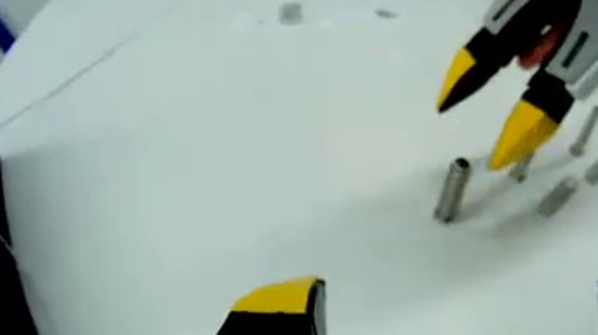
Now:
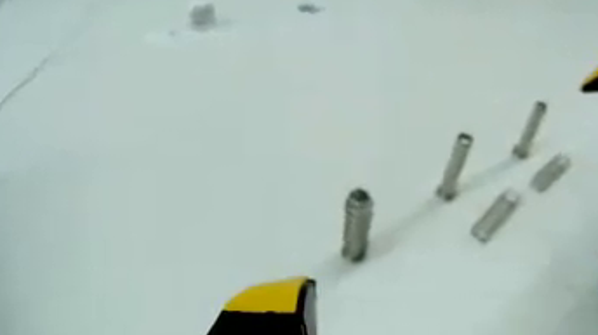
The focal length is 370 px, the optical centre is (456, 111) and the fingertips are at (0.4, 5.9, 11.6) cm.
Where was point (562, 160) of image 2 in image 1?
out of view
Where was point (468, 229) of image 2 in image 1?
[534, 207]
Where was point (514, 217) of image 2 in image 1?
[572, 200]
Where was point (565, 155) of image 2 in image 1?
out of view
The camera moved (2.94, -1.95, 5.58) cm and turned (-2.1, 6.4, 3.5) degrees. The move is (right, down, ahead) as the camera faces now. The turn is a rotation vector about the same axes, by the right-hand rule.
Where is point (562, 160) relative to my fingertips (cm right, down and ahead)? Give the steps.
Match in image 1: out of view, so can't triangulate
Depth by eye: about 34.0 cm
Right of the camera: about 10.1 cm
Down from the camera: about 4.7 cm
From the fingertips = (right, down, depth) - fingertips = (10.1, 4.7, 34.0) - (0.4, 5.9, 11.6) = (9.7, -1.2, 22.4) cm
Would the fingertips close on that exact spot? no
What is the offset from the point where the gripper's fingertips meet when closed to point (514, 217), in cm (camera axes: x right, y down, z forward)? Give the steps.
Match in image 1: (572, 200)
Lens distortion: small
With the camera's turn undone = (572, 200) rotated by (2.1, -6.4, -3.5) degrees = (532, 178)
Shift in y = 178 - 217 = -39 px
Pixels from centre = 178 - 111 = 67 px
Depth = (focal length * move down - pixels from centre * move ahead) / shift = (370 * (-1.95) - 67 * 5.58) / (-39) = (-721.5 - 373.86) / (-39) = -1095.36 / (-39) = 28.1 cm
Right of the camera: about 4.7 cm
Down from the camera: about 8.5 cm
From the fingertips = (right, down, depth) - fingertips = (4.7, 8.5, 28.1) - (0.4, 5.9, 11.6) = (4.3, 2.6, 16.5) cm
Would the fingertips close on that exact spot? no
